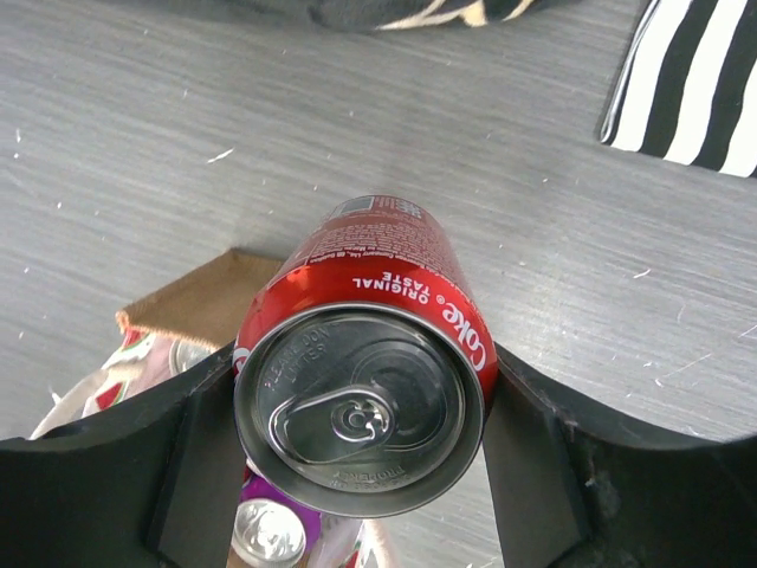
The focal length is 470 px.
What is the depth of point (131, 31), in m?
0.367
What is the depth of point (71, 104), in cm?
38.6
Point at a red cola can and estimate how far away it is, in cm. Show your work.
Location: (367, 360)
Edge pixels: (235, 418), (478, 312)
Span in the image = √((478 − 235)² + (418 − 312)²) = 265 px
Physical span ≈ 6.0 cm
Depth = focal length × physical span / span in the image = 470 × 6.0 / 265 = 10.6 cm
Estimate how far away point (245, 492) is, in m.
0.307
